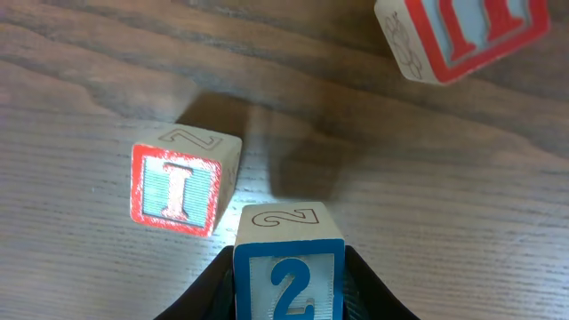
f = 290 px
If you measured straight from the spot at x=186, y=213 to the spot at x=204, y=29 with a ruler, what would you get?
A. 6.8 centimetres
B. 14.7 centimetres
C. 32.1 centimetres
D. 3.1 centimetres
A
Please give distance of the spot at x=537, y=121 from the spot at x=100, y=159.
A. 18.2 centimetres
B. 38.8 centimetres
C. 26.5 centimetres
A
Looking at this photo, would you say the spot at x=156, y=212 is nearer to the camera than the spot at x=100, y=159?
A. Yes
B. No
A
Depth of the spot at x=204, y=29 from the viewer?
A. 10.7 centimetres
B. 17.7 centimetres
A
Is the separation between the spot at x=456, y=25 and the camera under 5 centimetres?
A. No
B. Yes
A
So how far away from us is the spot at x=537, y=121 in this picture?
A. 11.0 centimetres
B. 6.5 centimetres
A
